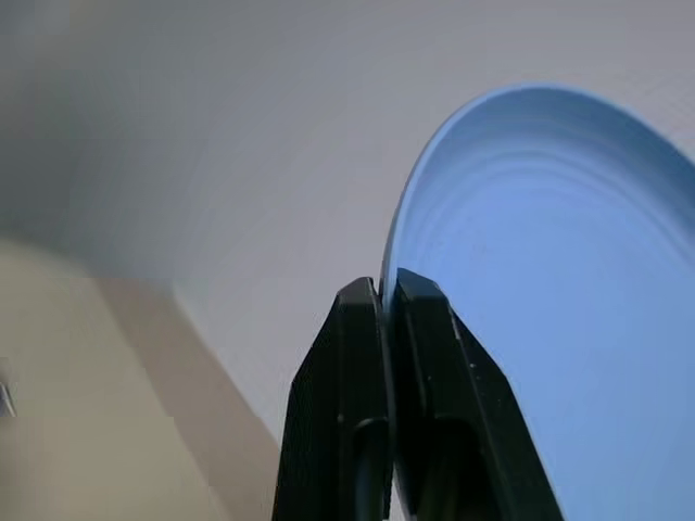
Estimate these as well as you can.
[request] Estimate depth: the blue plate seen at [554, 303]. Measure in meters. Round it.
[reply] 0.14
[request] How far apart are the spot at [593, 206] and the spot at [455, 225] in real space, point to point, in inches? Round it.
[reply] 3
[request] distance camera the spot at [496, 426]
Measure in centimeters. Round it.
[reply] 6
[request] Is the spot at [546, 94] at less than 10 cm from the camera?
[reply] nope
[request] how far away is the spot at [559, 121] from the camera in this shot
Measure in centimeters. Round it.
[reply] 15
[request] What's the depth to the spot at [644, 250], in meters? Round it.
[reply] 0.16
